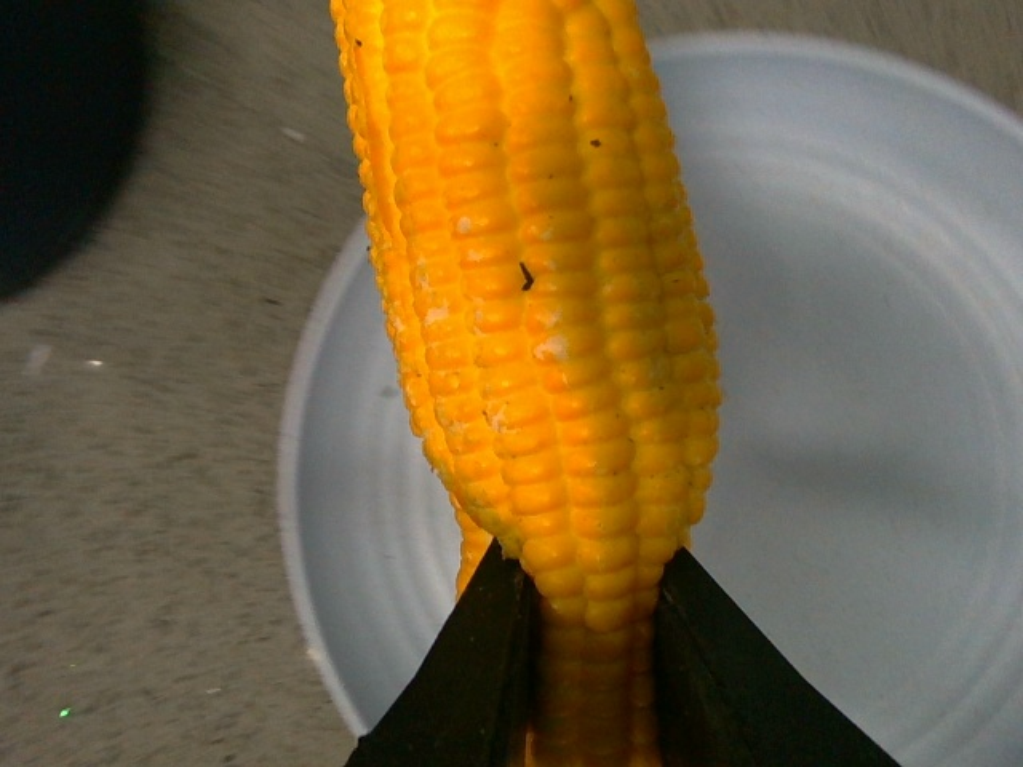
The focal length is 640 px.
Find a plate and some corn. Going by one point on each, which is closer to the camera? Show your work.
Plate: at (854, 179), depth ≈ 17.5 cm
Corn: at (534, 254), depth ≈ 7.7 cm
Depths: 7.7 < 17.5
Closer: corn
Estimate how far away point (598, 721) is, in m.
0.082
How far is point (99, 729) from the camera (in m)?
0.207
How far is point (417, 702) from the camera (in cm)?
6.3
